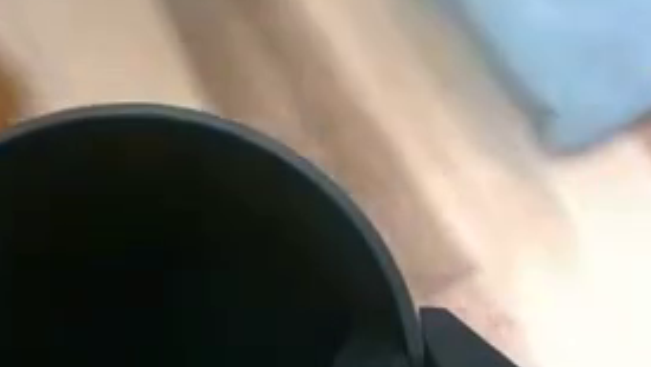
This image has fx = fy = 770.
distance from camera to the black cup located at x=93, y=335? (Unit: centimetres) I'd say 15.0cm.
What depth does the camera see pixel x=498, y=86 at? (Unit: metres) 0.377m, roughly.
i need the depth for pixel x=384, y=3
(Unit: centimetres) About 40.7cm from the camera.
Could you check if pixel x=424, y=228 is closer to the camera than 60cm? Yes
